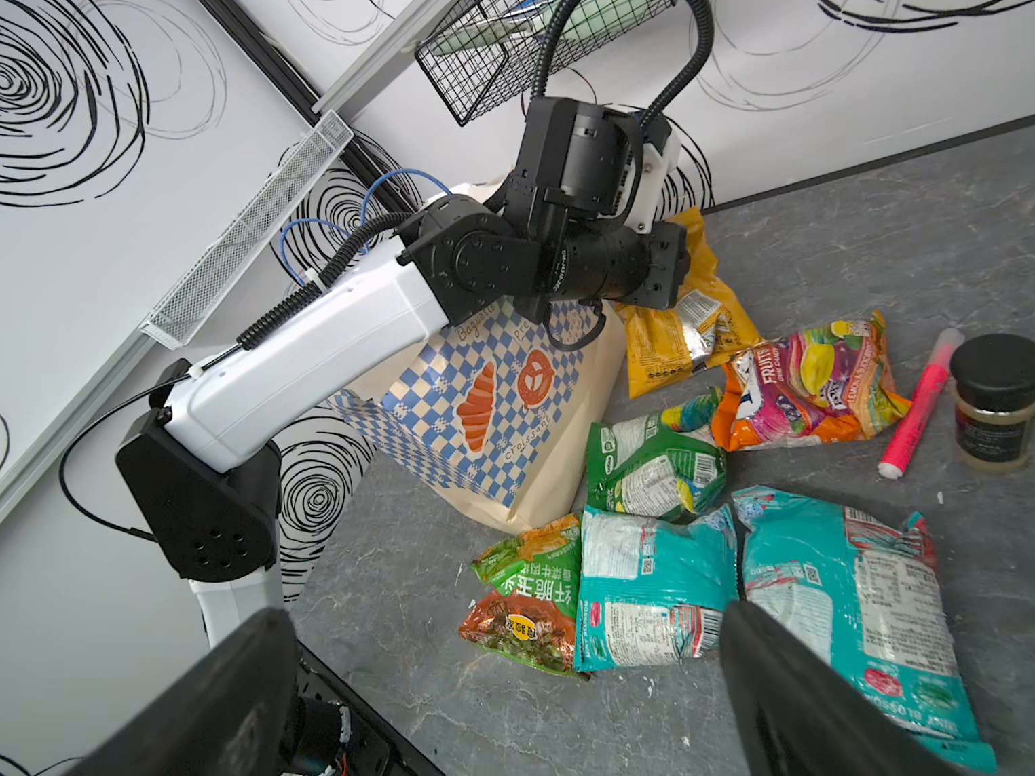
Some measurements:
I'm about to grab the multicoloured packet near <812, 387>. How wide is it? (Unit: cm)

Looks like 10 cm.

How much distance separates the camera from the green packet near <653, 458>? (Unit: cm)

It's roughly 42 cm from the lens.

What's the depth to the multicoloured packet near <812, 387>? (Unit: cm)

Depth: 40 cm.

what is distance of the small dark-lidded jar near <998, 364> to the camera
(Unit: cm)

Around 27 cm.

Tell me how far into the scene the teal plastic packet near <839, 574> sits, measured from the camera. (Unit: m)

I'd say 0.30 m.

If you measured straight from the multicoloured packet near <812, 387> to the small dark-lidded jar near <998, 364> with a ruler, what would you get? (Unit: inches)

Looks like 5 in.

